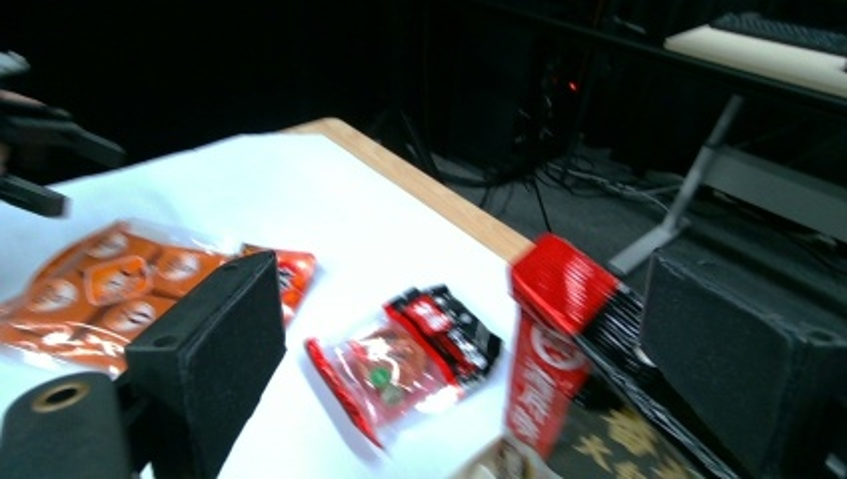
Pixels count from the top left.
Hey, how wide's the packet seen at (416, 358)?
To fit around the packet seen at (416, 358), the fingers should spread 14.8 centimetres.
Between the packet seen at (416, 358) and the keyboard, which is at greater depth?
Of the packet seen at (416, 358) and the keyboard, the one sitting further away is the keyboard.
